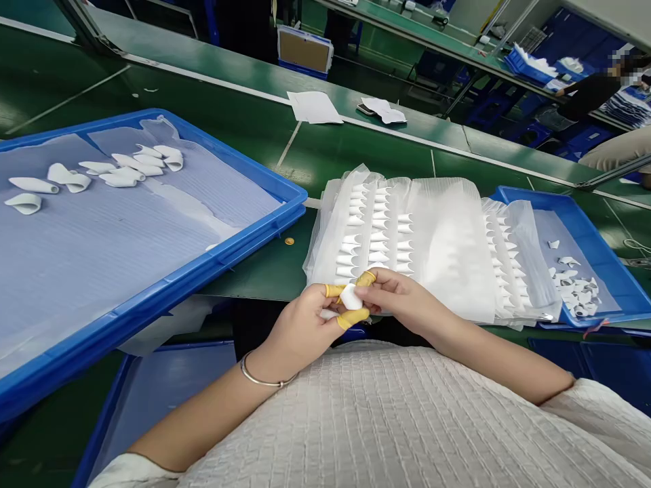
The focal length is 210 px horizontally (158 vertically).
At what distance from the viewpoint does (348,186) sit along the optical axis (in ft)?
1.400

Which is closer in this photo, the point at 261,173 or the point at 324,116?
the point at 261,173

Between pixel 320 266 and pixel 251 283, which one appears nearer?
pixel 320 266

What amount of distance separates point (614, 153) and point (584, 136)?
6.682 ft

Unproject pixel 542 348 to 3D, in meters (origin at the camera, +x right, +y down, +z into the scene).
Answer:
(1.470, 0.946, 1.220)

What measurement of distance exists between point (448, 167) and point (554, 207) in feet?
1.516

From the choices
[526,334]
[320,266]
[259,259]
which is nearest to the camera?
[320,266]

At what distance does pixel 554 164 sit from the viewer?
1.080 metres

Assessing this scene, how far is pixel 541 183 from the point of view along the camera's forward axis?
86.4cm

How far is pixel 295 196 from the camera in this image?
40.0 centimetres

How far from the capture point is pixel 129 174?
44.6cm

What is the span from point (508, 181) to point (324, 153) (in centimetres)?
78.6

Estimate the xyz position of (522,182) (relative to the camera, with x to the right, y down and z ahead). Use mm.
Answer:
(890, -367, 825)

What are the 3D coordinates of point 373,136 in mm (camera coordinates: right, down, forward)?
(184, -536, 773)

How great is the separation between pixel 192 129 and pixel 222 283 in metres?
0.396

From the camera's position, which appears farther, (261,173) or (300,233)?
(300,233)

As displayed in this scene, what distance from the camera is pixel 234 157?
44.2 cm

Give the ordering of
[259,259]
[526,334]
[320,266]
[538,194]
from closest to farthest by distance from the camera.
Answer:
[320,266] < [259,259] < [538,194] < [526,334]

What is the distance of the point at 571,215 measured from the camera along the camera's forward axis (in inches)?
26.28

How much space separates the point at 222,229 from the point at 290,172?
312 mm

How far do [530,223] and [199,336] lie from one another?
51.76 inches

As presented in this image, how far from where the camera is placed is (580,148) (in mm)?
2228

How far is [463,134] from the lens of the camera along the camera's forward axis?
90.3cm
